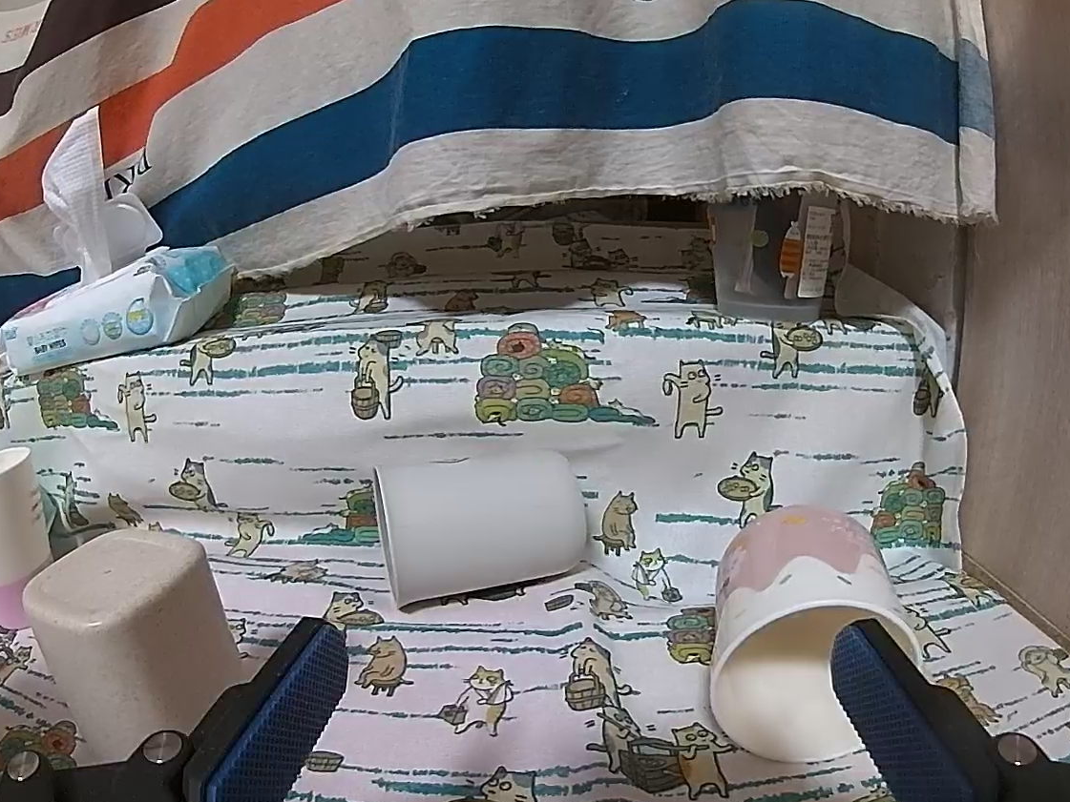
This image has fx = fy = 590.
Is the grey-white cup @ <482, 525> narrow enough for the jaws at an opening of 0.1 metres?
Yep.
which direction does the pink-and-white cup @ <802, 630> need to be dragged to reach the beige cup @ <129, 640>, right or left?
Left.
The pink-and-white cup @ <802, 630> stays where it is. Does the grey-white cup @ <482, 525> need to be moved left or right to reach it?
Right.
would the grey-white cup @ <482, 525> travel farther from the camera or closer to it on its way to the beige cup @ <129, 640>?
Closer.
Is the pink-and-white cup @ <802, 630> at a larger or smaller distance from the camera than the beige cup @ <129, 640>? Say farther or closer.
Farther.
